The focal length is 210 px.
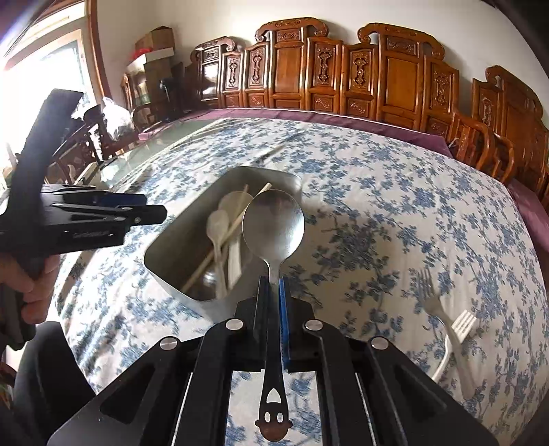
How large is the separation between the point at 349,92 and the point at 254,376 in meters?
1.309

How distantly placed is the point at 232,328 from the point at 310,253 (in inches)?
7.47

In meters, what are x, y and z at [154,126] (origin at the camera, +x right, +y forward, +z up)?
(-0.928, 1.313, 0.823)

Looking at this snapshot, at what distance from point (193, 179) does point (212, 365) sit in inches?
16.19

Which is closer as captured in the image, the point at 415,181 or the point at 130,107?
the point at 415,181

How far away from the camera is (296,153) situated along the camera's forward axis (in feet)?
1.468

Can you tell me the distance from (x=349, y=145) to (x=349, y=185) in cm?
18.3

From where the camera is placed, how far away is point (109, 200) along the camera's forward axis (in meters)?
0.163

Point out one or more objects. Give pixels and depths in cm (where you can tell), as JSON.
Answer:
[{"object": "metal fork", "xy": [428, 292], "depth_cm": 19.3}, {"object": "tray", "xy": [161, 270], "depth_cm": 22.4}, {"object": "blue-flowered tablecloth", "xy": [394, 213], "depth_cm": 29.0}, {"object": "white plastic fork", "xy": [460, 329]}, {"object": "metal spoon", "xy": [272, 226], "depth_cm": 14.0}]

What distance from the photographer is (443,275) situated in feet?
0.668

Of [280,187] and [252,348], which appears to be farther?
[280,187]

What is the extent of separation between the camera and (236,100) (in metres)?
1.339

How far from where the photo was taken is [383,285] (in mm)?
211

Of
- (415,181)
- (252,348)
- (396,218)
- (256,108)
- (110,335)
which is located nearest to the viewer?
(252,348)

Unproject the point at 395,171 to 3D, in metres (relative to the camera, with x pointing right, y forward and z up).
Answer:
(0.254, 0.376, 0.127)

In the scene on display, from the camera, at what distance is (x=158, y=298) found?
0.733 ft

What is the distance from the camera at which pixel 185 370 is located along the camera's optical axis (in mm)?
61

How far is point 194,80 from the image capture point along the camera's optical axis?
141.1 centimetres
